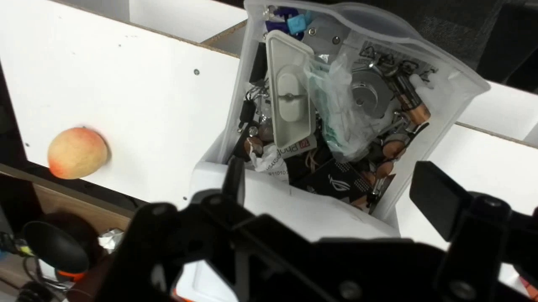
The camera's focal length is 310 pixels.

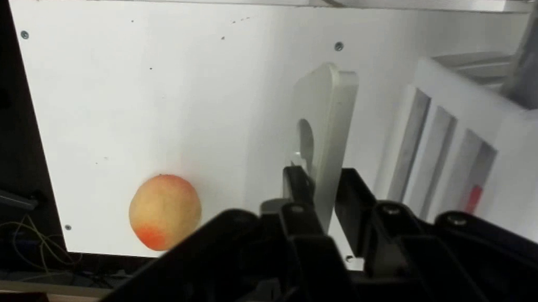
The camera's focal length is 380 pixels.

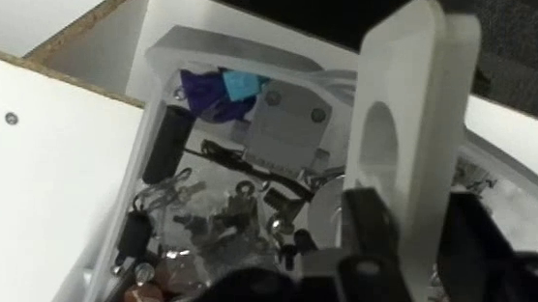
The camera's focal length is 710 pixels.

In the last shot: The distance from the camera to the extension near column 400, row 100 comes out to 16.1 cm.
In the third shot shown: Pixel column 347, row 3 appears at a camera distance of 84.9 cm.
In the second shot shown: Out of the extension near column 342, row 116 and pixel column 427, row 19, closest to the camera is the extension near column 342, row 116.
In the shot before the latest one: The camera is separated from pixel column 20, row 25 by 36.3 cm.
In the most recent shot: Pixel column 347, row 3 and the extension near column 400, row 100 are 71.0 cm apart.
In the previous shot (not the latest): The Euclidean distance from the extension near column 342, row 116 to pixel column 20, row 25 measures 35.9 cm.
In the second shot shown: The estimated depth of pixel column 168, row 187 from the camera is 39.2 cm.
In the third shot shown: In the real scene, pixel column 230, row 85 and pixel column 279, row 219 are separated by 6.0 cm, point to point.
